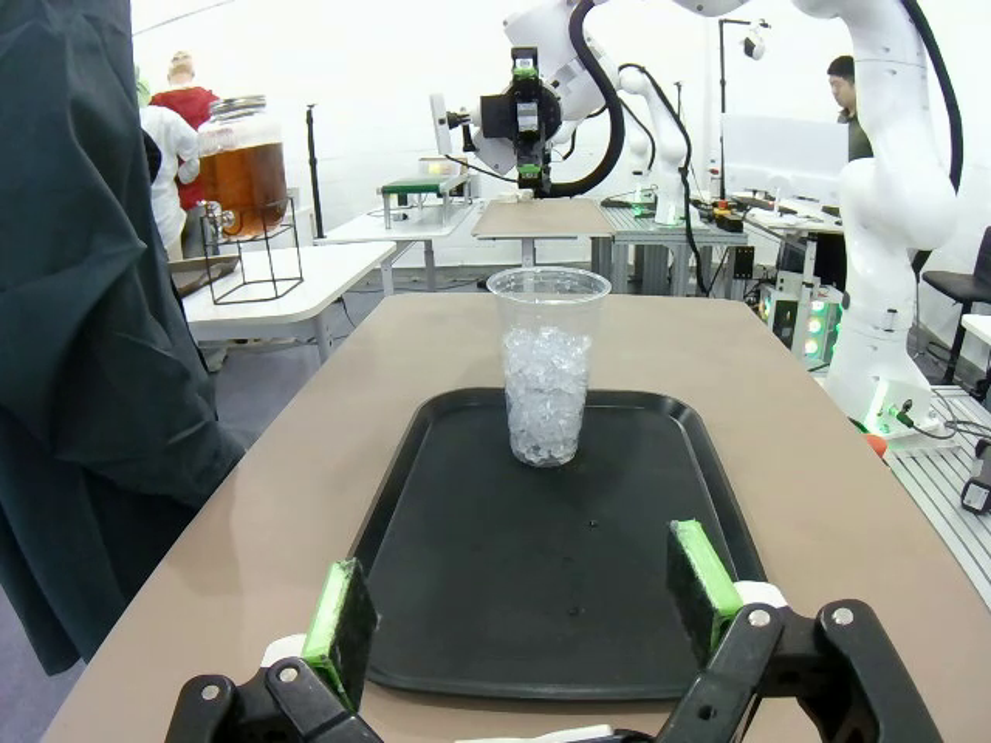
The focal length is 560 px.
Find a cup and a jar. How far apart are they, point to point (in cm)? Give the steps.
Cup: pixel (545, 367), depth: about 40.5 cm
Jar: pixel (246, 164), depth: about 85.1 cm
Gap in the image plane: about 58.9 cm
Depth gap = 85.1 - 40.5 = 44.6 cm
Total distance = sqrt(gap in the image plane^2 + depth gap^2) = sqrt(58.9^2 + 44.6^2) = 73.9 cm
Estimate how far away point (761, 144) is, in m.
2.159
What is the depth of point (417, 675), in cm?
27.8
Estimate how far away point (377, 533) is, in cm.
37.9
